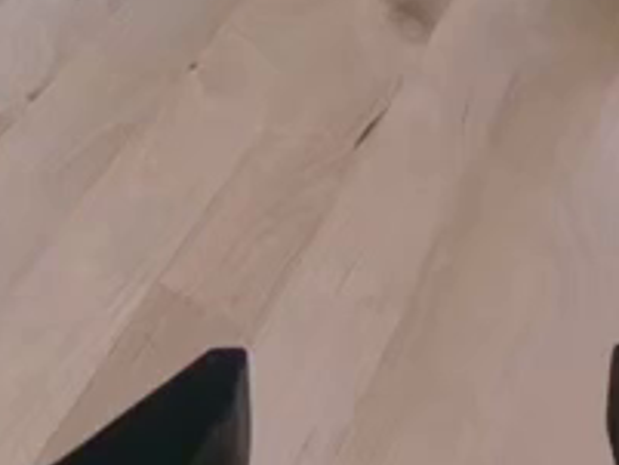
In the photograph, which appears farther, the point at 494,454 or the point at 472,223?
the point at 472,223

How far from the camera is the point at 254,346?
1.302 ft

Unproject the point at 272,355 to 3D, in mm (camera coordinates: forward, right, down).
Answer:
(395, -14, 48)

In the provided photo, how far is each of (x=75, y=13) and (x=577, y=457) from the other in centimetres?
30.9

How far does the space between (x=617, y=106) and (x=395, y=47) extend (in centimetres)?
11.9

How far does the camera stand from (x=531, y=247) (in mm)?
447

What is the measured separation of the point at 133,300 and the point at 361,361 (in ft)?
0.308

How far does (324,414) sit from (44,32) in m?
0.230

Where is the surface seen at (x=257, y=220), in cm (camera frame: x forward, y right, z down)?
(43.3, -2.2, -0.5)

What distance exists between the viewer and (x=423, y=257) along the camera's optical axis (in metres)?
0.435

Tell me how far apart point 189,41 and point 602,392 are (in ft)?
0.828

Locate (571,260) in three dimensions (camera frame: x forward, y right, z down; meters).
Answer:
(0.447, 0.118, 0.012)

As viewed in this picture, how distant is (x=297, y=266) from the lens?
42.2 centimetres

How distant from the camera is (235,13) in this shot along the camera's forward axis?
50.6 cm

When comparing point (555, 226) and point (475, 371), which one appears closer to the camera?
point (475, 371)

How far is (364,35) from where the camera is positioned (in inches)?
20.15

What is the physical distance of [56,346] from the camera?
1.260 ft

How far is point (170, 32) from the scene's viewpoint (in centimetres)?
49.1

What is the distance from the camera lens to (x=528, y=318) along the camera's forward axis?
0.425 metres

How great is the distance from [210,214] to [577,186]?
0.176 metres
